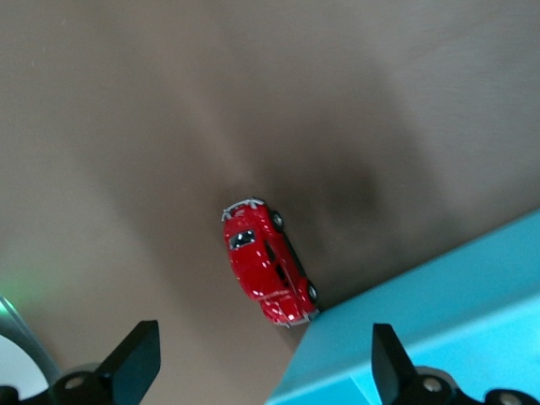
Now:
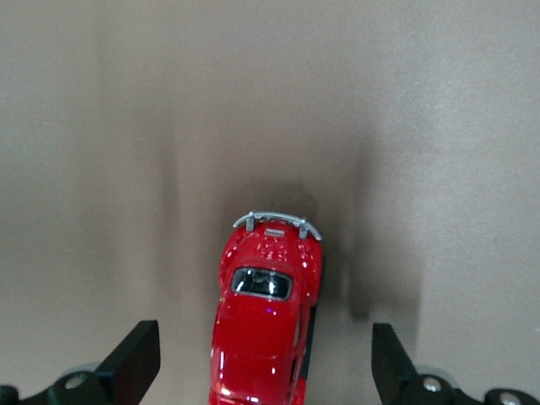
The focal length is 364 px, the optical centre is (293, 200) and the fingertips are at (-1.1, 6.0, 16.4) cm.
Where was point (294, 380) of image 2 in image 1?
[286, 275]
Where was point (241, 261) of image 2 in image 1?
[231, 234]
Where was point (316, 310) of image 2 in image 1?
[288, 235]
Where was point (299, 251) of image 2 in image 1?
[252, 215]
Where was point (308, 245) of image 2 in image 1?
[256, 209]
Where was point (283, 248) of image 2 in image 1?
[245, 217]
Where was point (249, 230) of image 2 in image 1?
[229, 218]
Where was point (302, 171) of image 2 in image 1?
[238, 175]
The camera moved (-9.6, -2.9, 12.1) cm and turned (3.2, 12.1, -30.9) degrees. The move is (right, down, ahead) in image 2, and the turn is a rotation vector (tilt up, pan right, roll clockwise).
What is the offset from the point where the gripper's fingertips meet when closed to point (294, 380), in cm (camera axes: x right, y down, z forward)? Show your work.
In image 1: (286, 275)
Lens distortion: small
Without the rotation = (286, 275) rotated by (-3.2, -12.1, 30.9) degrees = (165, 263)
Parallax in x = 165 − 294 = -129 px
Pixels from centre = 165 − 293 = -128 px
Depth = (focal length × move right − pixels from centre × move ahead) ÷ parallax = (364 × (-9.6) − (-128) × 12.1) ÷ (-129) = (-3494.4 − (-1548.8)) ÷ (-129) = -1945.6 ÷ (-129) = 15.1 cm
Right of the camera = (x − centre x) × depth ÷ focal length = (294 − 293) × 15.1 ÷ 364 = 0.0 cm
Down from the camera = (y − centre y) × depth ÷ focal length = (380 − 200) × 15.1 ÷ 364 = 7.5 cm
From the fingertips = (right, down, depth) − fingertips = (0.0, 7.5, 15.1) − (-1.1, 6.0, 16.4) = (1.1, 1.5, -1.3) cm
Between the fingers? maybe
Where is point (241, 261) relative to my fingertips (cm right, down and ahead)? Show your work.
In image 1: (231, 234)
Lens distortion: small
Without the rotation = (231, 234) rotated by (-3.2, -12.1, 30.9) degrees = (136, 196)
Parallax in x = 136 − 241 = -105 px
Pixels from centre = 136 − 293 = -157 px
Depth = (focal length × move right − pixels from centre × move ahead) ÷ parallax = (364 × (-9.6) − (-157) × 12.1) ÷ (-105) = (-3494.4 − (-1899.7)) ÷ (-105) = -1594.7 ÷ (-105) = 15.2 cm
Right of the camera = (x − centre x) × depth ÷ focal length = (241 − 293) × 15.2 ÷ 364 = -2.2 cm
Down from the camera = (y − centre y) × depth ÷ focal length = (261 − 200) × 15.2 ÷ 364 = 2.5 cm
From the fingertips = (right, down, depth) − fingertips = (-2.2, 2.5, 15.2) − (-1.1, 6.0, 16.4) = (-1.1, -3.5, -1.2) cm
Between the fingers? no
